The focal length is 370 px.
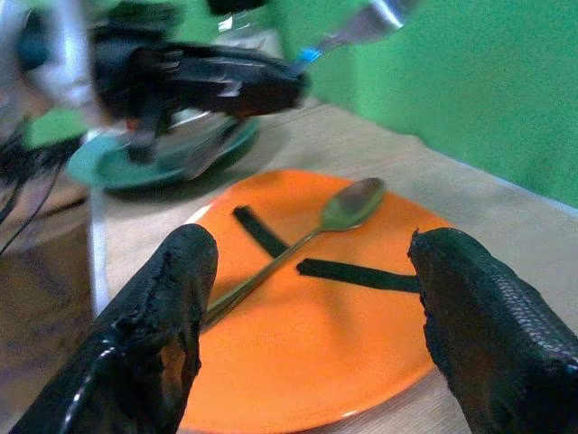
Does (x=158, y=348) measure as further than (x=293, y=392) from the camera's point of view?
No

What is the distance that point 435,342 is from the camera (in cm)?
8.9

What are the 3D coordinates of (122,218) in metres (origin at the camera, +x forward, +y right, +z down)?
(0.366, -0.167, 0.006)

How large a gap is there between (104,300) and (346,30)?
0.830ft

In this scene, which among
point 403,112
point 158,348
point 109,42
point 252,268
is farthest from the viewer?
point 403,112

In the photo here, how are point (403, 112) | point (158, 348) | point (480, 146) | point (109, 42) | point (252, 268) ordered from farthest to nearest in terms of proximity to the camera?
point (403, 112) → point (480, 146) → point (252, 268) → point (109, 42) → point (158, 348)

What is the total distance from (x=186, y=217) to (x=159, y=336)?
0.291 m

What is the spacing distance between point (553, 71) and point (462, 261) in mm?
234

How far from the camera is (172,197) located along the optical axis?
379mm

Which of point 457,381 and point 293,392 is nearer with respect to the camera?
point 457,381

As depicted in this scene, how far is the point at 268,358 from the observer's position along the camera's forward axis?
20.1 centimetres

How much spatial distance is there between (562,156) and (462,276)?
242 millimetres

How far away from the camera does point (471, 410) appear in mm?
73

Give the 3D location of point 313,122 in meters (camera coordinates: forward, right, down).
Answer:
(0.463, 0.033, -0.115)

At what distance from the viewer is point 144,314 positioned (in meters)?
0.063

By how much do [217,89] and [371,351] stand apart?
6.36 inches

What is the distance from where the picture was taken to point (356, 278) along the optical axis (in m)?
0.237

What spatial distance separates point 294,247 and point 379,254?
0.061 m

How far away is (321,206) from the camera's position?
0.301m

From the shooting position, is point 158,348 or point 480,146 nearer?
point 158,348

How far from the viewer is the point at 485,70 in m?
0.279

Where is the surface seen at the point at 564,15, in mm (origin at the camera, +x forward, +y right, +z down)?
(220, 168, -119)

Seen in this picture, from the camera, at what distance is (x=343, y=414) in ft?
0.530
